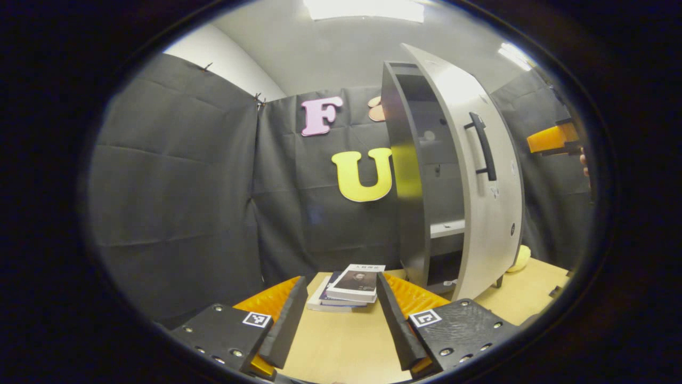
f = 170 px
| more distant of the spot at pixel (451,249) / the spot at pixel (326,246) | The spot at pixel (326,246) |
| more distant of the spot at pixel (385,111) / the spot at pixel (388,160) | The spot at pixel (388,160) |
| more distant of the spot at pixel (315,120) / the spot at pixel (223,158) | The spot at pixel (315,120) |
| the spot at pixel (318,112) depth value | 1006 mm |
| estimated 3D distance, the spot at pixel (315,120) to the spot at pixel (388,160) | 548 mm |
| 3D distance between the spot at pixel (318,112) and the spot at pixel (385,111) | 521 mm |
